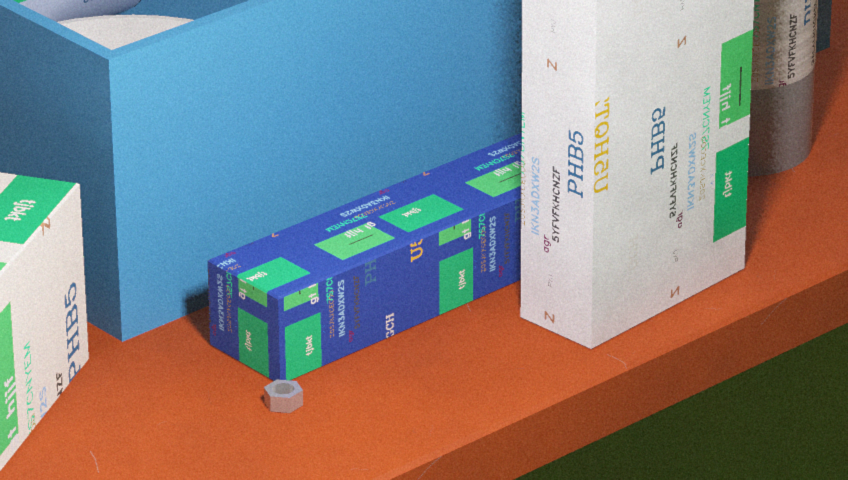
The spot at pixel (820,226) — depth in metres? Format: JSON
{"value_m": 1.59}
please estimate depth for the spot at pixel (104,335)
Use metres. Format: JSON
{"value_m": 1.51}
How far away from the viewer does the box near (371,266) sit in metres? Format: JSON
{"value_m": 1.49}
Now find how far the nut near (283,396) is from the spot at pixel (51,391). Use metres. Format: JSON
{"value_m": 0.09}
